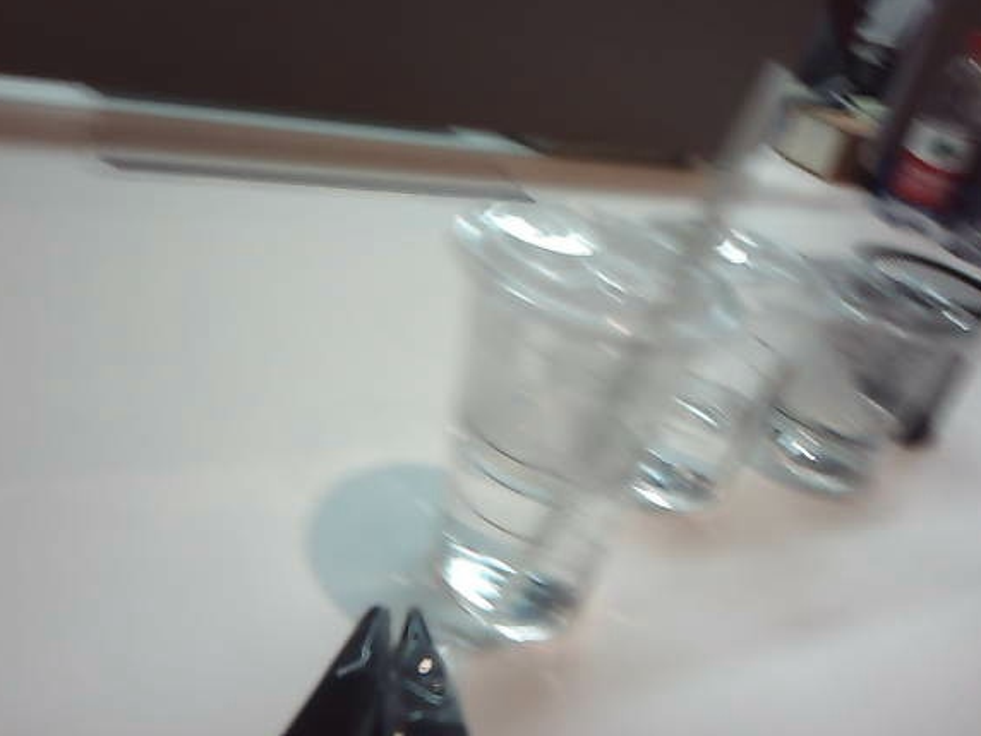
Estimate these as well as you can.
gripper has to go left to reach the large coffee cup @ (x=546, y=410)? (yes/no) no
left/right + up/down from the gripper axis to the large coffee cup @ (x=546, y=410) 1.3 in right, 2.9 in down
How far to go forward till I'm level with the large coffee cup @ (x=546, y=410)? 6.0 in
